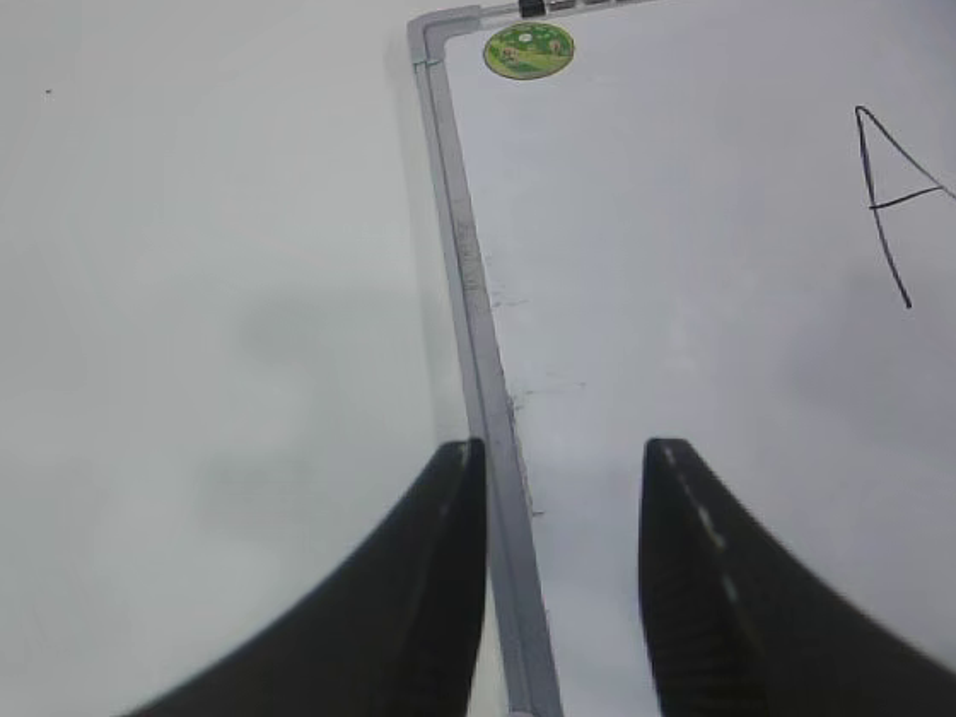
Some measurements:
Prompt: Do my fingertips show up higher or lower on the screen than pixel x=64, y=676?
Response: The fingertips are higher in the 2D image.

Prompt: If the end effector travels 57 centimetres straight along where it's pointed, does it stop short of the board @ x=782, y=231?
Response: no

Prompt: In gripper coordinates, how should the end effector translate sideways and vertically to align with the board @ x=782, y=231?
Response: The gripper should go 10.7 centimetres right and 4.6 centimetres down.

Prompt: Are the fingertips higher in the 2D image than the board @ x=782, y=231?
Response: No.

